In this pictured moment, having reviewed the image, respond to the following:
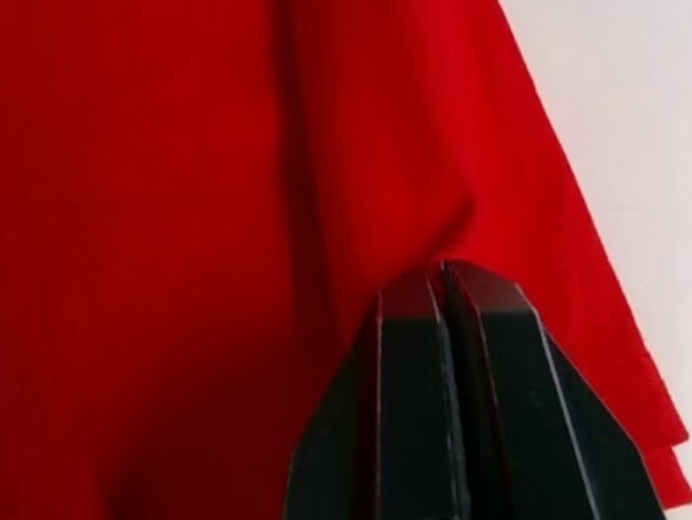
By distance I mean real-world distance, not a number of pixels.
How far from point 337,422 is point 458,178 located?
55 mm

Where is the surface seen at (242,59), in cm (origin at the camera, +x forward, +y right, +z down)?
(12.3, -1.9, -3.6)

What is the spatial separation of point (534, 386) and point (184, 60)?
8.8 centimetres

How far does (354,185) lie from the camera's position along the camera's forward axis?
0.106 m

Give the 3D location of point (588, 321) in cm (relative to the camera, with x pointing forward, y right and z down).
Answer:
(12.3, 4.4, 1.1)

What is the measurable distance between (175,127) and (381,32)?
0.039m

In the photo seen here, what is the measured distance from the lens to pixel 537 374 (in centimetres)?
6.6

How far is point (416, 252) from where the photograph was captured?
0.101 m

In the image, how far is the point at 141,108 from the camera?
117 mm

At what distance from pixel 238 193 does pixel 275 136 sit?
1.2 cm

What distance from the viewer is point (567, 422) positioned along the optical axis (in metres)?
0.062

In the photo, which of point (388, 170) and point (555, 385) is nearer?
point (555, 385)

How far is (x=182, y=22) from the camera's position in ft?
0.414

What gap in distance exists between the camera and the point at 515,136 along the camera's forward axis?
0.418ft

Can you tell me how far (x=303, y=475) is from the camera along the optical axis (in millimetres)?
63

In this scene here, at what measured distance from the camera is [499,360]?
2.65 inches

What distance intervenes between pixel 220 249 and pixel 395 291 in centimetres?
3.7

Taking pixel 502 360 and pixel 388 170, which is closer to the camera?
pixel 502 360

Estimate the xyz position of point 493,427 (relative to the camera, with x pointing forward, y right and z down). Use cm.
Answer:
(6.3, 1.4, 1.5)
